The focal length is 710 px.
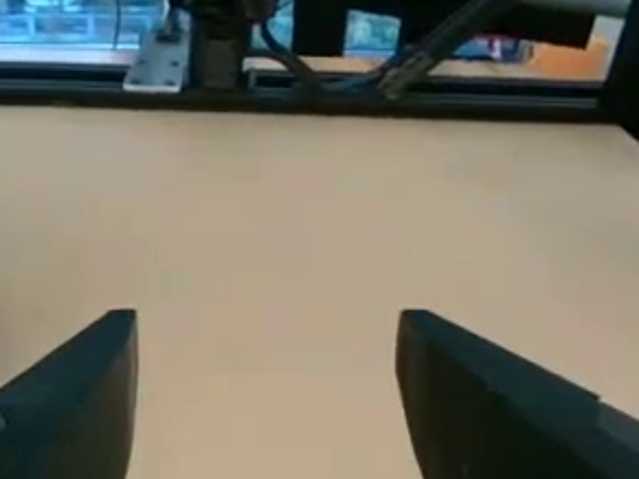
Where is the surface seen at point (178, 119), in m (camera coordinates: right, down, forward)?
(-0.119, -0.101, 0.585)

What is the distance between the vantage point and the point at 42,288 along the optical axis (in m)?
0.37

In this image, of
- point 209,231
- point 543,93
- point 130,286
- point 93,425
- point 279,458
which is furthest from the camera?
point 543,93

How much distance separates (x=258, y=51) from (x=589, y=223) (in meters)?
0.30

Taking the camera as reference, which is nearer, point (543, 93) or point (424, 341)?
point (424, 341)

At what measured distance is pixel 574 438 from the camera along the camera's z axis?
71 millimetres

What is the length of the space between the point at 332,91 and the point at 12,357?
1.268ft

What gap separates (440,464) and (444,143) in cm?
52.4

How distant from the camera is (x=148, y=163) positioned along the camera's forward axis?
0.51m

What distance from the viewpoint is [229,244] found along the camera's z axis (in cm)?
43.4

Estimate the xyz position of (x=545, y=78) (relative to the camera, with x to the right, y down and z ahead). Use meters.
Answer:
(0.215, -0.157, 0.728)

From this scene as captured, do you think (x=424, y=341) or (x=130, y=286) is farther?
(x=130, y=286)

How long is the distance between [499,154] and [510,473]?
53.8cm

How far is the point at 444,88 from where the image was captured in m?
0.67

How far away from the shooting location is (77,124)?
0.56 m

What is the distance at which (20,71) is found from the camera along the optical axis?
0.62 m

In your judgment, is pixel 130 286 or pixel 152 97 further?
pixel 152 97

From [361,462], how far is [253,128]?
1.128 feet

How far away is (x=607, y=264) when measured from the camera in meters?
0.47

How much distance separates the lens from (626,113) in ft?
2.22

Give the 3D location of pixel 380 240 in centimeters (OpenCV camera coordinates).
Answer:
(3.6, 0.0, 46.1)

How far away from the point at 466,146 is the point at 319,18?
44.7 centimetres

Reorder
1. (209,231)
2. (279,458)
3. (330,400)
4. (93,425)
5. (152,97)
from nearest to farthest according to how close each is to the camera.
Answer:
1. (93,425)
2. (279,458)
3. (330,400)
4. (209,231)
5. (152,97)
